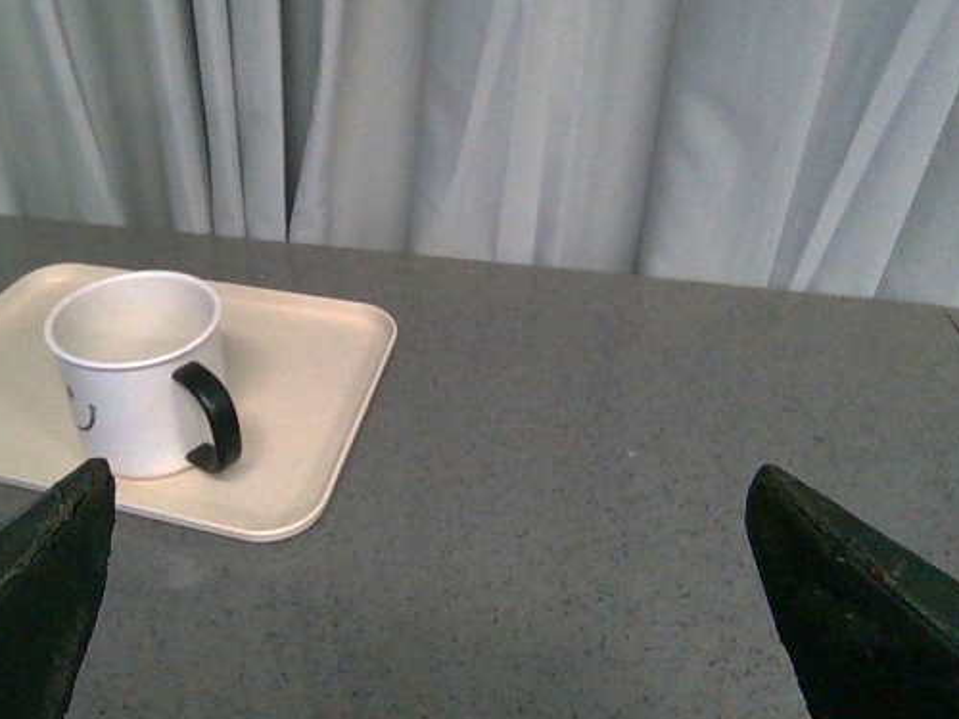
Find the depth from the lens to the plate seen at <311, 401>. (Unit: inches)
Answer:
around 19.8 inches
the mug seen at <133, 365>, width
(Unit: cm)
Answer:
around 8.6 centimeters
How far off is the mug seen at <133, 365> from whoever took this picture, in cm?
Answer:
around 39.4 centimeters
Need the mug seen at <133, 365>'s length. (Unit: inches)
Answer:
around 4.9 inches
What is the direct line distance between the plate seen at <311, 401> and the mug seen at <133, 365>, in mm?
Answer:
around 141 millimeters
